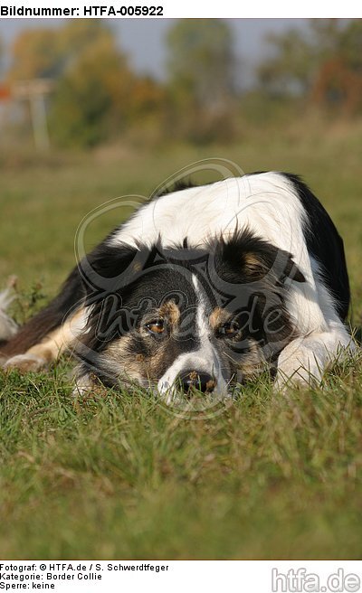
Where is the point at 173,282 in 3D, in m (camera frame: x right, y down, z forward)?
(-0.05, -0.09, 5.07)

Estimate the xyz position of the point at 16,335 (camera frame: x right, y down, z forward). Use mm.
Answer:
(-1406, 337, 6773)

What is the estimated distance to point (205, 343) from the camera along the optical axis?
4789 millimetres

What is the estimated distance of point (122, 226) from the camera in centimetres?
629

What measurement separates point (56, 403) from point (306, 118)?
31671mm

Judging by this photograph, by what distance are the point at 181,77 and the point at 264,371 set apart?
58204 millimetres

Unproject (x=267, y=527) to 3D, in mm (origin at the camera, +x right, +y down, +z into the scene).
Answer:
(343, 919, 3145)

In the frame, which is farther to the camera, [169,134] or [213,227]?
[169,134]

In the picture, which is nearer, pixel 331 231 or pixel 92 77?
pixel 331 231

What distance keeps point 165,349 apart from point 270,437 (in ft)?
4.41

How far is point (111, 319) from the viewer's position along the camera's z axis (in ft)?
17.6

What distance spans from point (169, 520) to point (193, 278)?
210cm

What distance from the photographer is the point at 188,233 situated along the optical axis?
557 cm

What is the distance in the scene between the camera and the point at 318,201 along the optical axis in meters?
6.18

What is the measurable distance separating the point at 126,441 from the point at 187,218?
7.41 feet

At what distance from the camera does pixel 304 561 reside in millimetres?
3059

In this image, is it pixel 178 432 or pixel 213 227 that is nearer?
pixel 178 432

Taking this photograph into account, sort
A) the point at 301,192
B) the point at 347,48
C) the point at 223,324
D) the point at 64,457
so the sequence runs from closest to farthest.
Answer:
the point at 64,457
the point at 223,324
the point at 301,192
the point at 347,48

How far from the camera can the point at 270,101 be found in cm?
5066

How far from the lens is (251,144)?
33.5 meters

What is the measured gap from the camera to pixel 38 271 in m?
11.6

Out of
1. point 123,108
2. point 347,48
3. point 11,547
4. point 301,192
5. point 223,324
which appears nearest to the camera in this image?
point 11,547

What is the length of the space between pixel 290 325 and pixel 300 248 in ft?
1.84
